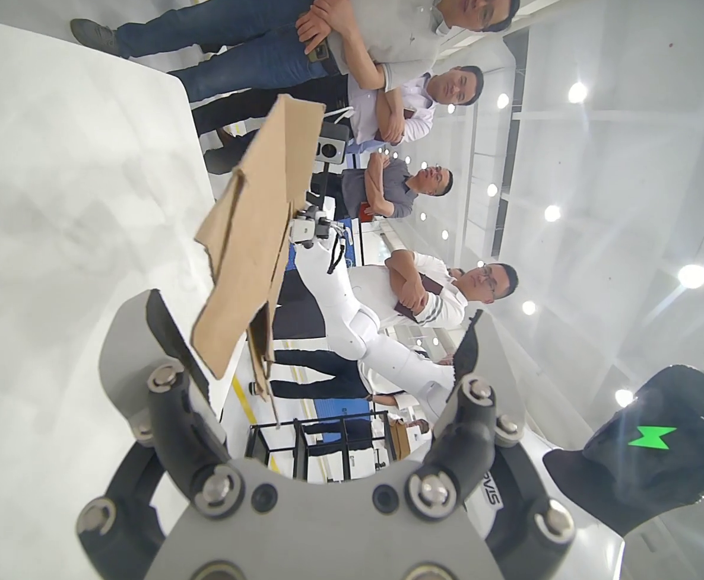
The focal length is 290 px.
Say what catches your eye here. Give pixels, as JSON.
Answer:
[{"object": "carton", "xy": [256, 241]}]

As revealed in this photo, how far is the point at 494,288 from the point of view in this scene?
1.308 metres

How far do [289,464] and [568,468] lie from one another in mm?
2960

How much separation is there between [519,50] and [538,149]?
1299 millimetres

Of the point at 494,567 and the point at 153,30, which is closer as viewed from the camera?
the point at 494,567

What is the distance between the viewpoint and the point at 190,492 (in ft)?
0.185

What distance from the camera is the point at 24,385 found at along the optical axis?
0.183m

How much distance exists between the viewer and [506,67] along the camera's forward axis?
12.152 feet

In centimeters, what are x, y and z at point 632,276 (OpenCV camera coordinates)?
(262.2, -12.7, 269.1)

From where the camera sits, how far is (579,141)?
2989 millimetres

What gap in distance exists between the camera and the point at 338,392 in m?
2.253

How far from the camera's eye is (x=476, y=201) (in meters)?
4.708

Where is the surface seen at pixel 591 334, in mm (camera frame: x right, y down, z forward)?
(2590, 482, 3132)

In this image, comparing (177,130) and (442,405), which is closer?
(177,130)

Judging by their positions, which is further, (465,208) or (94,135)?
(465,208)

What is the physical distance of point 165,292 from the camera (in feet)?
1.307

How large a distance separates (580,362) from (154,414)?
4.228 metres

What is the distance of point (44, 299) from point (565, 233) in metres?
4.153
